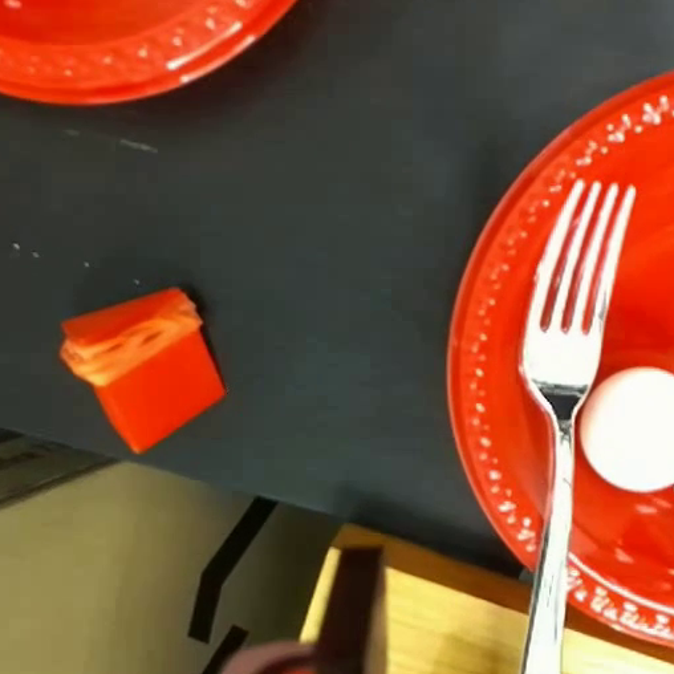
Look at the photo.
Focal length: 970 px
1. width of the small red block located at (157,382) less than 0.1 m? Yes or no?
yes
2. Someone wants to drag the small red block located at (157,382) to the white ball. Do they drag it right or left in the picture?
right
